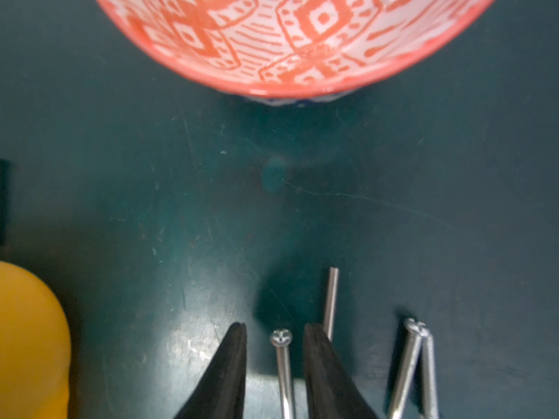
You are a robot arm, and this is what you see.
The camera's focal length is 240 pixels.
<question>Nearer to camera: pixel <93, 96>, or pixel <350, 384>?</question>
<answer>Pixel <350, 384></answer>
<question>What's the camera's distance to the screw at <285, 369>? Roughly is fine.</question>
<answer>0.11 metres</answer>
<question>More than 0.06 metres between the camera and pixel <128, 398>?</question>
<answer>Yes</answer>
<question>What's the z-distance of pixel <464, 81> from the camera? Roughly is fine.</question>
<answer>0.11 metres</answer>
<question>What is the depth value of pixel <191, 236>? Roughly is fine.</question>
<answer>0.11 metres</answer>
